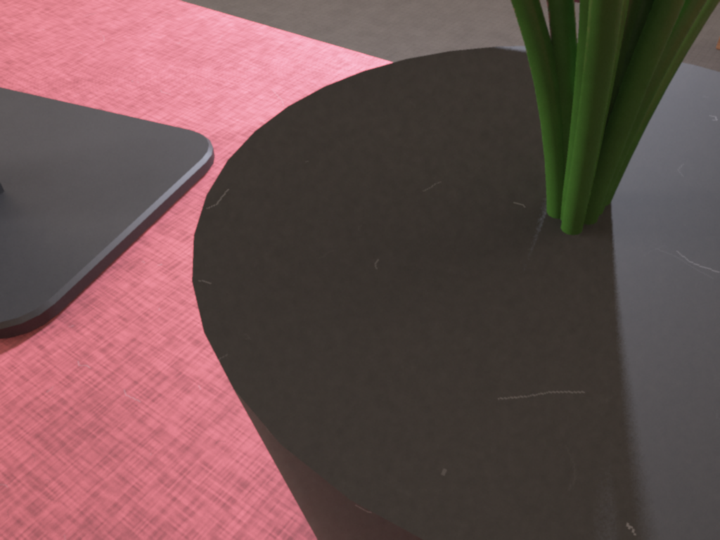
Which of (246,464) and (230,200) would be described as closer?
(230,200)

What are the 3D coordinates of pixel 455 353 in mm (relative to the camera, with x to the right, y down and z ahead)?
(15, 13, 106)

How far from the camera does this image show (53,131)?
15.84 inches

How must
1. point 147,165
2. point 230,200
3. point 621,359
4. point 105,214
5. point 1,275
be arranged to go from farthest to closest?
point 147,165 > point 105,214 > point 1,275 > point 230,200 > point 621,359

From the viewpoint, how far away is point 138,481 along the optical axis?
0.791 feet

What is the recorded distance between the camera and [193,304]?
30.6cm

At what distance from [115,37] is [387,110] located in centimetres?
43.4

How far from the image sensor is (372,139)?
0.502ft

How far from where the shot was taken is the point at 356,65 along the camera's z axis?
1.566 feet

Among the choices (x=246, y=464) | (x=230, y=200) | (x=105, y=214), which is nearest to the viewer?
(x=230, y=200)

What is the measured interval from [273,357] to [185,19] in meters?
0.506

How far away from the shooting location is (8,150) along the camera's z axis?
0.389 meters

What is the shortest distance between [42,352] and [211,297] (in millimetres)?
204

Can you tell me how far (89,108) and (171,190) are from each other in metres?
0.111

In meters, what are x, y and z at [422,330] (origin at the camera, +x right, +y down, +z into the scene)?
(0.010, 0.010, 0.110)

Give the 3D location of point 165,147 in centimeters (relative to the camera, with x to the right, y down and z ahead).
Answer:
(-11.0, -7.0, 38.6)

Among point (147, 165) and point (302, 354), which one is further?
point (147, 165)

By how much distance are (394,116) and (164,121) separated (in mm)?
302

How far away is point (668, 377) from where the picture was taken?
4.00 inches

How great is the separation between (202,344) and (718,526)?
23.2 centimetres

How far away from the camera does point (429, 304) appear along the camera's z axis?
11.4 centimetres

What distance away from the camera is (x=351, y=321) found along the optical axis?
0.367 feet
